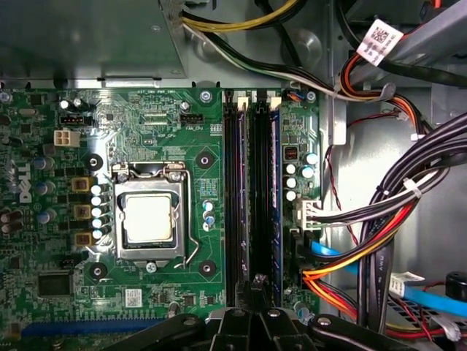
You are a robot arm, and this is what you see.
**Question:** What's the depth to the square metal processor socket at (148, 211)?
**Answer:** 194 millimetres

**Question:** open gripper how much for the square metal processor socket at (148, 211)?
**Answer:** 31 millimetres

